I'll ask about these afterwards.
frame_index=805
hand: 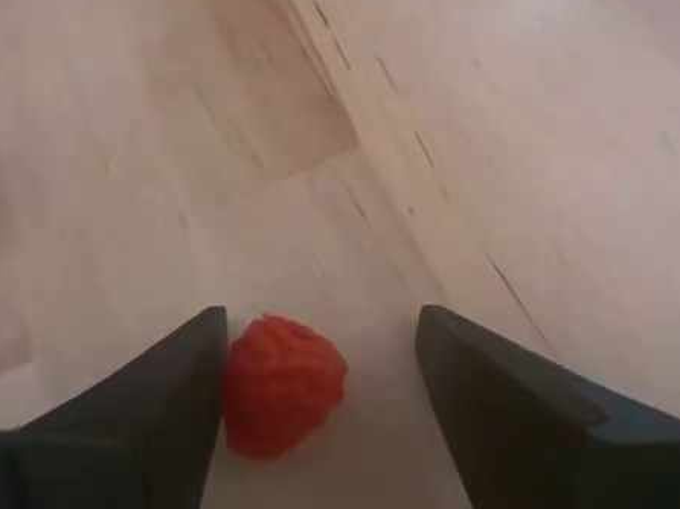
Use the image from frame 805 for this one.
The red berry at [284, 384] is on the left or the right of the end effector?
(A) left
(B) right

(A)

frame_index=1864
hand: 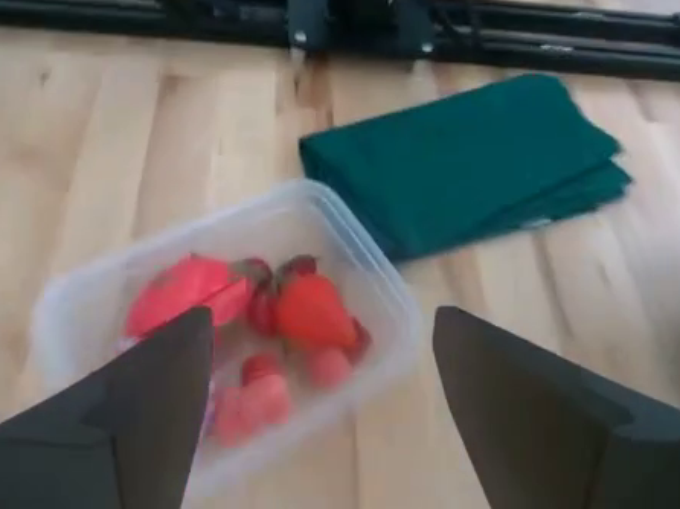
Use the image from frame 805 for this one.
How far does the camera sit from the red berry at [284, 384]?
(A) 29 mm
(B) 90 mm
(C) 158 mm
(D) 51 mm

(B)

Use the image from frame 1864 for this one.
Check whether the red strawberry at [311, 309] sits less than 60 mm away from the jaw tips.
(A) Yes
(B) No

(B)

